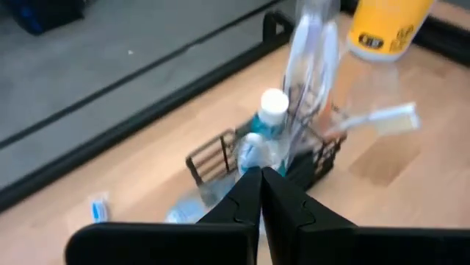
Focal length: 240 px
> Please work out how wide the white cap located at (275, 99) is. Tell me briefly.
About 2 centimeters across.
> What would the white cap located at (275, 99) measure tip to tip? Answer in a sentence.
I'd say 3 centimeters.
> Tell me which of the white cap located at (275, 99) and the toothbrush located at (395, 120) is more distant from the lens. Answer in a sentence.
The white cap is further away.
